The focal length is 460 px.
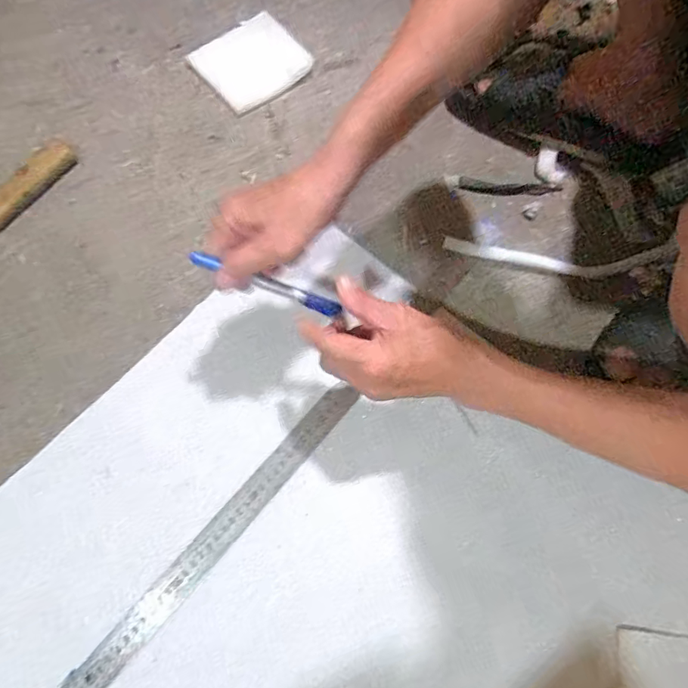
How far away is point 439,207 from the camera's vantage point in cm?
55.6

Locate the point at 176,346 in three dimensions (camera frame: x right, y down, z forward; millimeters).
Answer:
(-178, 3, 492)

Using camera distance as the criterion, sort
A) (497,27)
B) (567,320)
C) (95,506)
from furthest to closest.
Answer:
1. (567,320)
2. (95,506)
3. (497,27)

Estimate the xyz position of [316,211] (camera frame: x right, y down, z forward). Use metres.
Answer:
(-0.021, -0.099, 0.346)

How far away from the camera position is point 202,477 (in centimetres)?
45.5

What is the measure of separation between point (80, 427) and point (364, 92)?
40.5 centimetres

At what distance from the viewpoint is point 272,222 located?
34.1cm

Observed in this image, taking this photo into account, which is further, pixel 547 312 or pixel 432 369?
pixel 547 312

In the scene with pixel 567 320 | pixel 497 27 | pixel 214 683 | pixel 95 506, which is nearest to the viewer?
pixel 497 27

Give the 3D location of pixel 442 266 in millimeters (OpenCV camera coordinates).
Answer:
(112, -88, 528)

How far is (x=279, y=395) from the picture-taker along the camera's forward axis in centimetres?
47.8

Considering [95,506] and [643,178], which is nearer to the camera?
[95,506]

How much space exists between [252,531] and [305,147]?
1.458ft

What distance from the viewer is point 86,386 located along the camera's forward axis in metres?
0.480

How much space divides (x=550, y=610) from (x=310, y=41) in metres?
0.727

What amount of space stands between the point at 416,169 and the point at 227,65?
28.6cm

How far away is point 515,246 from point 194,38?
1.686 feet

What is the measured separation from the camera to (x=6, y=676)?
40.6 centimetres

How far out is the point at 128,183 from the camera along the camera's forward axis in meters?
0.556

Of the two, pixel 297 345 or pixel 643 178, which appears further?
pixel 643 178

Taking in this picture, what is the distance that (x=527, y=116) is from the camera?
56.9 centimetres

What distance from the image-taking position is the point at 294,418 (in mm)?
473

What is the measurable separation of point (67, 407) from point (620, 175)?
2.225 feet
